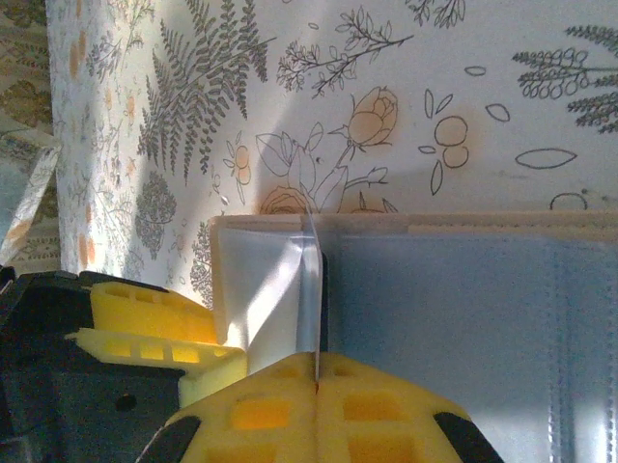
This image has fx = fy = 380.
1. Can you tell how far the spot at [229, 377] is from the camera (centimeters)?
Roughly 14.1 centimetres
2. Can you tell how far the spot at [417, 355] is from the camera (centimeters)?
Roughly 9.8 centimetres
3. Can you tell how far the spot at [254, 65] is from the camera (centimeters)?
Roughly 15.6 centimetres
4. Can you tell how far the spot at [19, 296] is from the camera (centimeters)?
Roughly 13.5 centimetres
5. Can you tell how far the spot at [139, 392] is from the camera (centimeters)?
Roughly 11.3 centimetres
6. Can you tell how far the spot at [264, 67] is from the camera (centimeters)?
Roughly 15.1 centimetres
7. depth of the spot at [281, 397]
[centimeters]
Roughly 7.1 centimetres
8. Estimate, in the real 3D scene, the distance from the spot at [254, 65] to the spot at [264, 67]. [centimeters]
Roughly 0.7 centimetres
